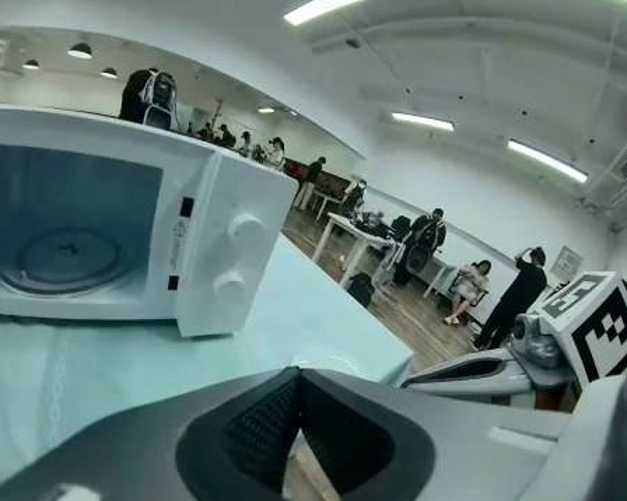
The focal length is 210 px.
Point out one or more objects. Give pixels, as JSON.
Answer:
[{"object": "white microwave", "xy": [77, 228]}]

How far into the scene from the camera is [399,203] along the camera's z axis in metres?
5.051

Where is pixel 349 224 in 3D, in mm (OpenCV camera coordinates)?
(382, -280, 2245)

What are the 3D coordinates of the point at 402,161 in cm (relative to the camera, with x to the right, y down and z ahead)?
(222.7, -223.8, 493.8)

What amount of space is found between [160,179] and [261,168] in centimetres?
10.7

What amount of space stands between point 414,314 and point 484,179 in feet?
10.989

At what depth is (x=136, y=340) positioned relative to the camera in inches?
8.43

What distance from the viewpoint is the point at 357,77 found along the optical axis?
3.698m

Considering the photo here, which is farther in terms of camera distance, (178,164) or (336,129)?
(336,129)

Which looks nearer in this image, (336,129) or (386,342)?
(386,342)

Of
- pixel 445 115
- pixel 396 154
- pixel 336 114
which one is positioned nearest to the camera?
pixel 445 115

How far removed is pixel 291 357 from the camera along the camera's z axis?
326mm

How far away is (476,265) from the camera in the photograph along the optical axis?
3556mm

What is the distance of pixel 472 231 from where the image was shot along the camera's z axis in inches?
151.77

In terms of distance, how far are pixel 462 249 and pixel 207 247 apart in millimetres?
4981

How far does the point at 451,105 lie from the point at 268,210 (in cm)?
460.4

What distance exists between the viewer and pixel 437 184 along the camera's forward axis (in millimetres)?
4388

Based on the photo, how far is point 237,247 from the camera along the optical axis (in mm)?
235
